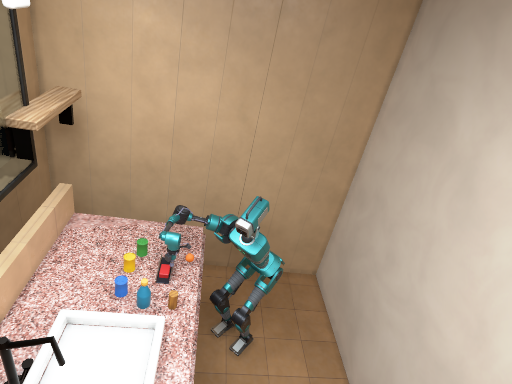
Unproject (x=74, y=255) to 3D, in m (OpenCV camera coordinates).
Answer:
(-0.990, 0.346, 1.859)

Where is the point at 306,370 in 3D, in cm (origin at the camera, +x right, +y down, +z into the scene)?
(36.9, 130.3, 248.7)

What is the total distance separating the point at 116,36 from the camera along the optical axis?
215.9 centimetres

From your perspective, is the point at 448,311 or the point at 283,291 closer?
the point at 448,311

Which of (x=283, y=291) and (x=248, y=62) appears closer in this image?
(x=248, y=62)

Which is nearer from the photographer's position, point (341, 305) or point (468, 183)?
point (468, 183)

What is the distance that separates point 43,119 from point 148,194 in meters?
1.151

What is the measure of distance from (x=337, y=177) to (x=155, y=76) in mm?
1593

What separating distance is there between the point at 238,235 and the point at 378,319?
42.24 inches

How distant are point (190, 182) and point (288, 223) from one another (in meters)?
0.936

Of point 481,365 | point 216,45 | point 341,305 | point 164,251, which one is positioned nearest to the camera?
point 481,365

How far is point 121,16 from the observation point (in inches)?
82.82

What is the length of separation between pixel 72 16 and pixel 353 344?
113.27 inches

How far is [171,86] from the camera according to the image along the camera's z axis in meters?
2.343

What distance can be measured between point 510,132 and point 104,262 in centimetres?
204.2

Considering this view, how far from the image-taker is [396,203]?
7.144 feet

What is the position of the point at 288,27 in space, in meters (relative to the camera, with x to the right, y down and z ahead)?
(0.210, -1.065, 2.206)

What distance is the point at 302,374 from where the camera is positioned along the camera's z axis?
8.052 feet

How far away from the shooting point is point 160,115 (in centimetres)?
244.2

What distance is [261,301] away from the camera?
2959mm

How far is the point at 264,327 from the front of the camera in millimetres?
2735

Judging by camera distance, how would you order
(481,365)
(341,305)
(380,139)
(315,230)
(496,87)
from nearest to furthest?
1. (481,365)
2. (496,87)
3. (380,139)
4. (341,305)
5. (315,230)

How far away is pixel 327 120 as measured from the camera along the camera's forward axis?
2556mm
